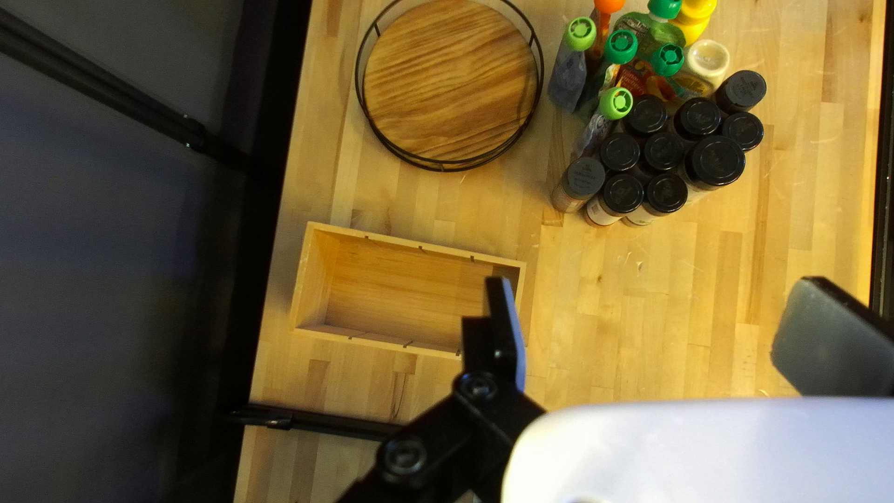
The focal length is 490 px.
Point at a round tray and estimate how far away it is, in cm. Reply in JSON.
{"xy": [448, 69], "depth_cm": 64.2}
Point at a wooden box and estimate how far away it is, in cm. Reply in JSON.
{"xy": [389, 288], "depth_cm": 63.9}
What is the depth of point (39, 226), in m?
0.493
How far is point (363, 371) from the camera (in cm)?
63.9
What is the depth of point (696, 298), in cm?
61.9
